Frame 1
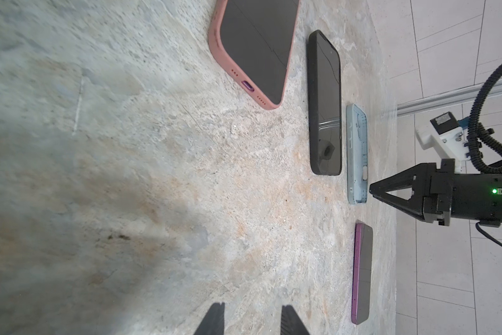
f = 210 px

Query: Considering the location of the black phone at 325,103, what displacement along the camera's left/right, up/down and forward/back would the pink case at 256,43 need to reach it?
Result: right by 82 mm, down by 6 mm, forward by 91 mm
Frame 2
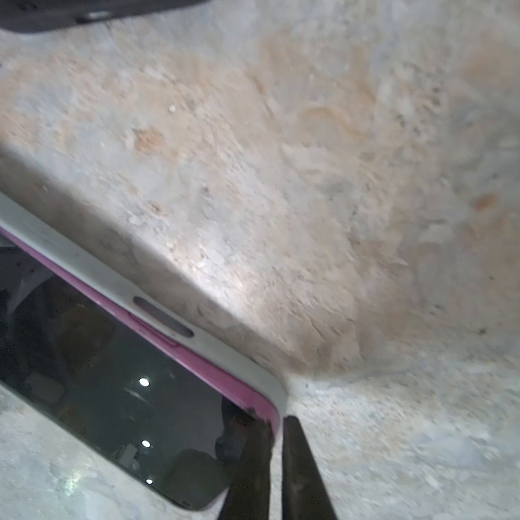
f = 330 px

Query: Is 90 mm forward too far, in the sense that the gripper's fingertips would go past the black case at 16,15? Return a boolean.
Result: true
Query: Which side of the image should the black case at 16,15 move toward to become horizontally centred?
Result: right
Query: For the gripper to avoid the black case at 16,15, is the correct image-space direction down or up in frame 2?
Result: down
